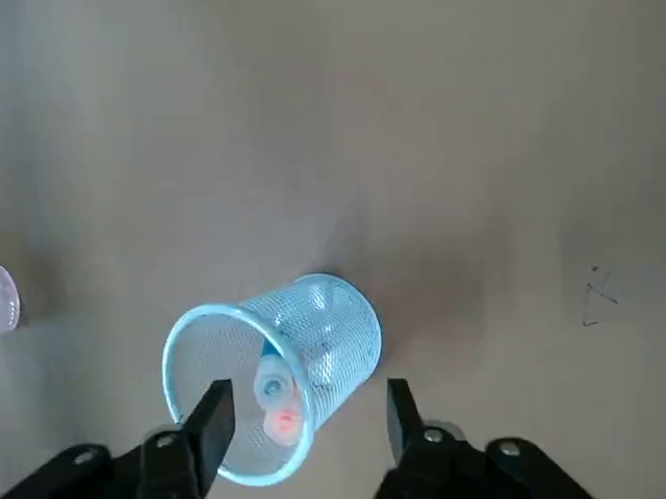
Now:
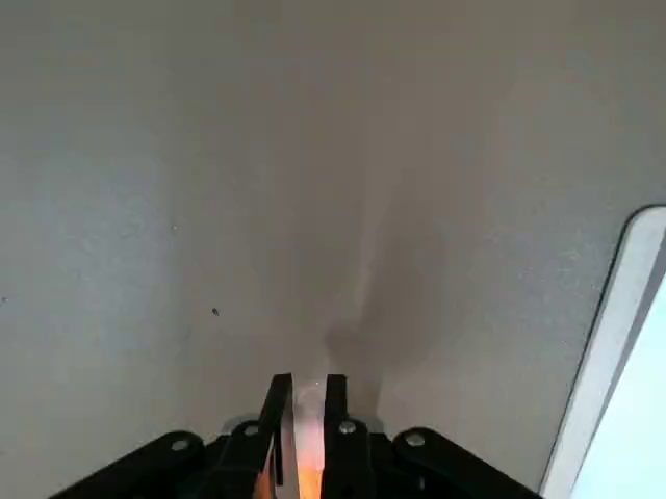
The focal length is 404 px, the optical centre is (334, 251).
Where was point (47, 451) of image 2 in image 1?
out of view
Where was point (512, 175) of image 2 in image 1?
out of view
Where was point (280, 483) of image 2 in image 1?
on the gripper
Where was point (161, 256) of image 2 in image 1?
out of view
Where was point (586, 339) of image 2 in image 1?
out of view
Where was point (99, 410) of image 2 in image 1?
out of view
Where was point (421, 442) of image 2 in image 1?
on the gripper
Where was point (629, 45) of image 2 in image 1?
out of view
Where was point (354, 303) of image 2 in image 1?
out of view
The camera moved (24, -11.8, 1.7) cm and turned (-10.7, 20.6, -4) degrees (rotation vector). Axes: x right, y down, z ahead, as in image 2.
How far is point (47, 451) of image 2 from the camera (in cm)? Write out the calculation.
Same point in image 1: out of view, so can't triangulate
Depth ≈ 21.1 cm
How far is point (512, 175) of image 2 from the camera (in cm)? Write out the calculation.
Same point in image 1: out of view, so can't triangulate
Depth ≈ 14.2 cm
